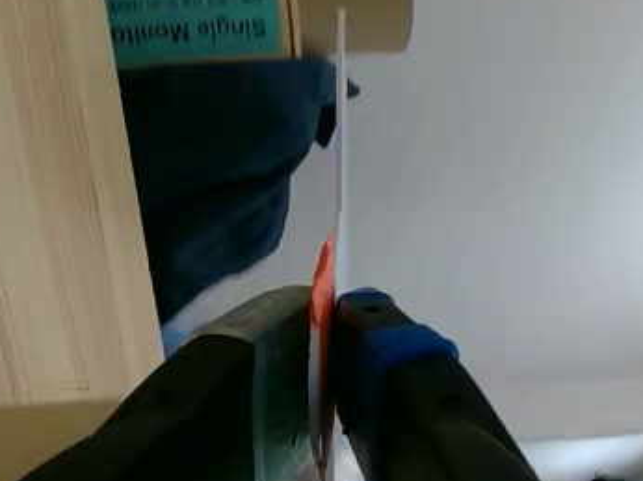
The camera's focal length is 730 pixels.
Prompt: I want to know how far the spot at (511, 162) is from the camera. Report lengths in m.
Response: 1.4 m or so.

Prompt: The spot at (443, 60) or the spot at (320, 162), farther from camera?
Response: The spot at (320, 162) lies farther out.

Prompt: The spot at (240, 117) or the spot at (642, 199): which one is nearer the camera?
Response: The spot at (240, 117) is closer.

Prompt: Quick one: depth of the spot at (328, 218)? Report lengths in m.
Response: Maybe 1.6 m.

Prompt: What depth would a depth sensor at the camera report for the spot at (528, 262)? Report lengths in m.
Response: Maybe 1.7 m.

